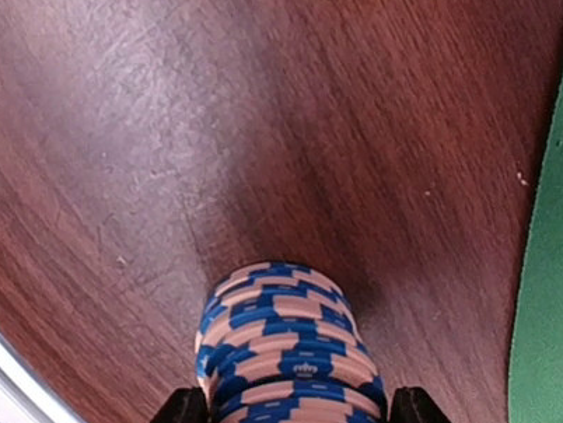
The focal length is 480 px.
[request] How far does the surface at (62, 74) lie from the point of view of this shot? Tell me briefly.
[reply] Looks like 9.9 cm.
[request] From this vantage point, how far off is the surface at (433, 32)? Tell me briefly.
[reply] I'd say 9.2 cm.
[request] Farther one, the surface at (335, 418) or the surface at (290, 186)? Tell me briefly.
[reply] The more distant is the surface at (290, 186).
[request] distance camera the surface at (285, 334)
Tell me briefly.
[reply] 9.3 cm.
